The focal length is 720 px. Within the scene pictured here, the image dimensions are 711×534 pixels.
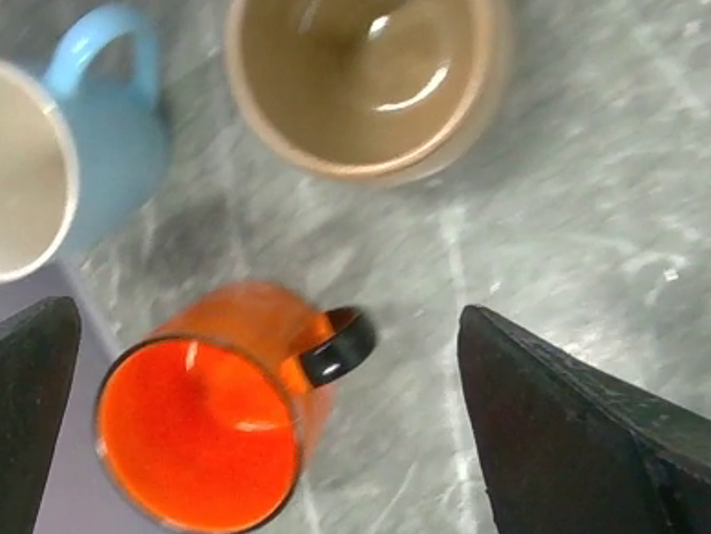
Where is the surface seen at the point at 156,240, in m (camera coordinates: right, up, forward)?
(-0.101, 0.013, 0.355)

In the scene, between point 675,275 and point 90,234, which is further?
point 675,275

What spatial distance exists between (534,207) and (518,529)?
211 mm

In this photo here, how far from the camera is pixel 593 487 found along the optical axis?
0.098 m

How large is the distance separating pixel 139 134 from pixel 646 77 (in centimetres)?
20.9

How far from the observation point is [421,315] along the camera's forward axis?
1.113 ft

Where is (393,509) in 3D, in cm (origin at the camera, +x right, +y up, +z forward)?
(1.8, -12.1, 36.9)

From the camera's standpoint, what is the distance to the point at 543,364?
117 mm

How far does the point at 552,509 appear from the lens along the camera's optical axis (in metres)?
0.110

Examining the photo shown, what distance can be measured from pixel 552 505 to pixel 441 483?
10.22 inches

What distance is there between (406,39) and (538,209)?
0.092 m

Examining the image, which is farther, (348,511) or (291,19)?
(348,511)

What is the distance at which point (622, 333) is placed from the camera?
32.4 cm

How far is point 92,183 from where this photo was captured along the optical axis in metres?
0.254

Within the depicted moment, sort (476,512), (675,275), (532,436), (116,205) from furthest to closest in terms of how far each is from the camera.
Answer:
(476,512), (675,275), (116,205), (532,436)

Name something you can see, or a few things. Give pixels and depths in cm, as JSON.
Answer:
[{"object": "orange mug", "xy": [211, 416], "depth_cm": 35.8}, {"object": "desk", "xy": [642, 242], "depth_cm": 31.3}]

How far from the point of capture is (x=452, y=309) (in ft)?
1.102

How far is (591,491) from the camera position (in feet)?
0.323
